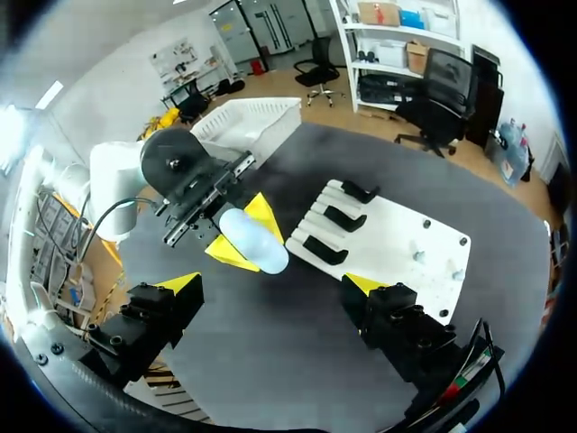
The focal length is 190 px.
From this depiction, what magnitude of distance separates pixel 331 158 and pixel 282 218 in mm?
179

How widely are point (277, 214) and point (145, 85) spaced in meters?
4.40

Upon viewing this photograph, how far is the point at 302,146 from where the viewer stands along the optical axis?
0.46 m

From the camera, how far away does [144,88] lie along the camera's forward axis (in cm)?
263.1

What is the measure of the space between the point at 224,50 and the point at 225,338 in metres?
5.46

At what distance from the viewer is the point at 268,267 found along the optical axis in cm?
12.4

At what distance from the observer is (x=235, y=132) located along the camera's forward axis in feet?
2.03

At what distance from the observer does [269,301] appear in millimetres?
269

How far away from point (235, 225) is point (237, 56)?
5.35 m

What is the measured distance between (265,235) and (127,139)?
4381 millimetres

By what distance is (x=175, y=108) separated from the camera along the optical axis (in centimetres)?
241.2

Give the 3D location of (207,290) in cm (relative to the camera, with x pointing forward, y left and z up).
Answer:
(30.9, 12.7, -14.5)

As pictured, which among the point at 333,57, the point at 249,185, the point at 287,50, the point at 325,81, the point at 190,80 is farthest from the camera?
the point at 287,50

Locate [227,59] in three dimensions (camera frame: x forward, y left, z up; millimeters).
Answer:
(3654, 1283, 3853)

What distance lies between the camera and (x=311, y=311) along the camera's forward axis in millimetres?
241

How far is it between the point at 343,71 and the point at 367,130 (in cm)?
205.7

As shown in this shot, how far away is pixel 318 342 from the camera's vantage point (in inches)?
8.33

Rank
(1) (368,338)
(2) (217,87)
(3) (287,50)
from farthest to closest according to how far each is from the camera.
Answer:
(2) (217,87)
(3) (287,50)
(1) (368,338)

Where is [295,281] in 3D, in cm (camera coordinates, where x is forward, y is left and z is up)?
(27.6, -2.7, -10.9)

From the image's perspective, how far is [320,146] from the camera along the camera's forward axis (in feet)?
1.43

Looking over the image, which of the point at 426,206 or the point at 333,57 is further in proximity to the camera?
the point at 333,57

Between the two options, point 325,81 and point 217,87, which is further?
point 217,87
